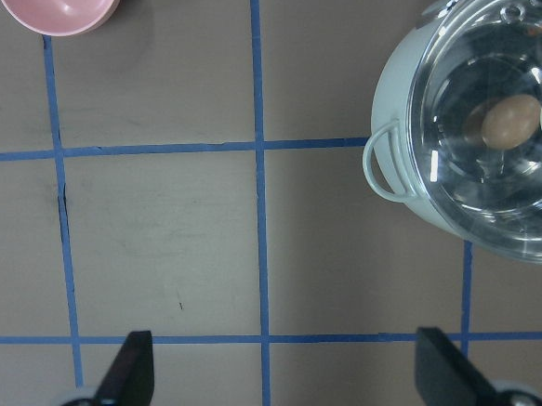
Hey, is the pot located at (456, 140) within 300 mm of your fingertips right now? Reply YES or NO.
Answer:
NO
How far is the tan egg located at (511, 122) from the end of the gripper fingers?
Answer:
Approximately 379 mm
